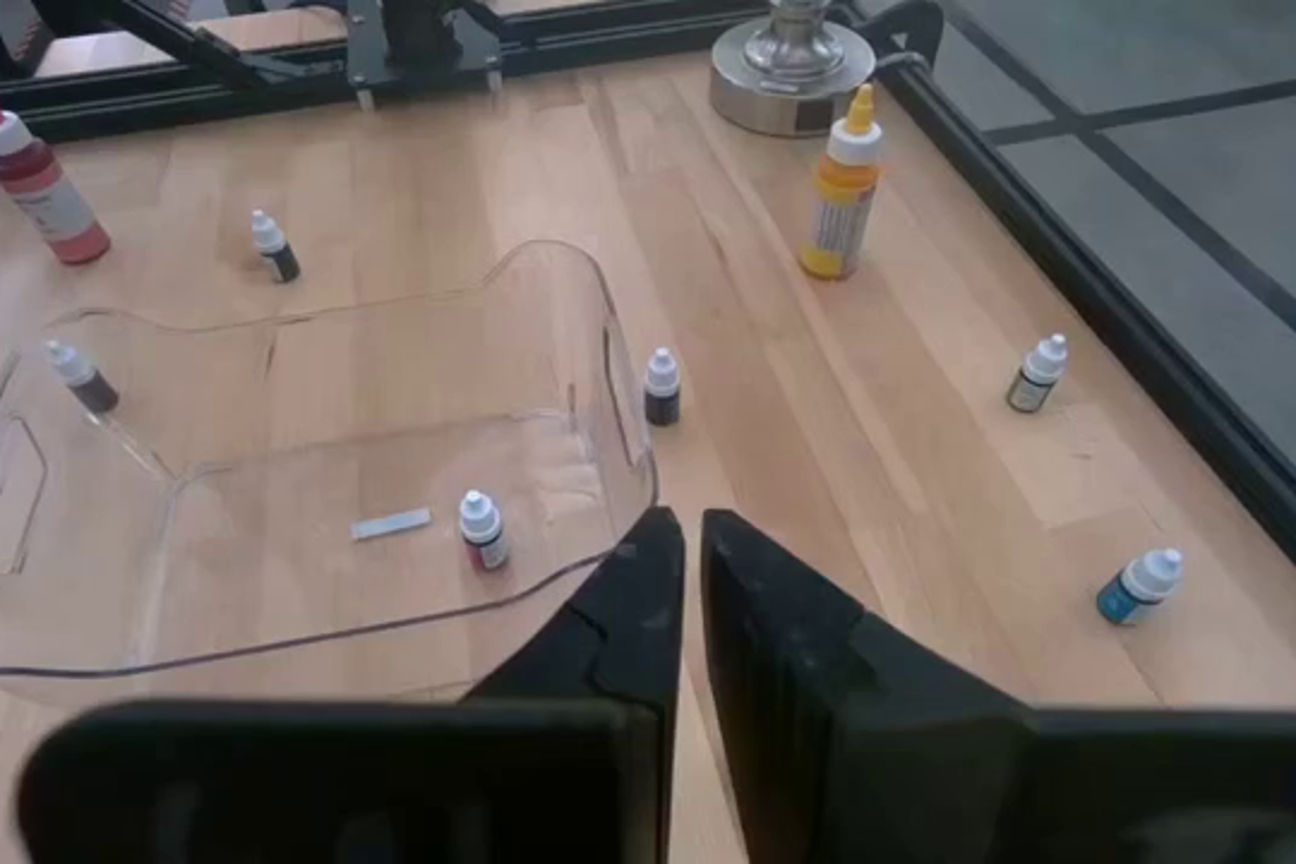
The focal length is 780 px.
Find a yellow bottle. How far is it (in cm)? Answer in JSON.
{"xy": [848, 164], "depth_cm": 42.7}
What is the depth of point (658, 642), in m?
0.069
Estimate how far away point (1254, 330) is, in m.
1.670
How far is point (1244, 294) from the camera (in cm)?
174.3
